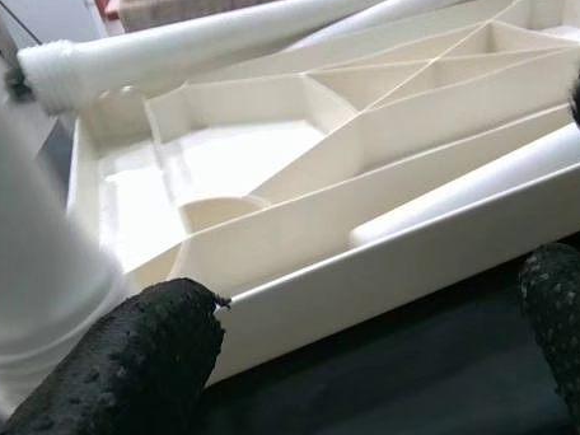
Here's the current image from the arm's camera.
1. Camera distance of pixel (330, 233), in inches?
7.8
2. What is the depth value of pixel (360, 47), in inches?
15.3
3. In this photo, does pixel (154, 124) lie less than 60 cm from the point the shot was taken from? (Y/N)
Y
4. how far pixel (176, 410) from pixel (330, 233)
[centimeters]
12.7
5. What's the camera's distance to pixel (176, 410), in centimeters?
7.8
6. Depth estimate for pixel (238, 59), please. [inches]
15.0
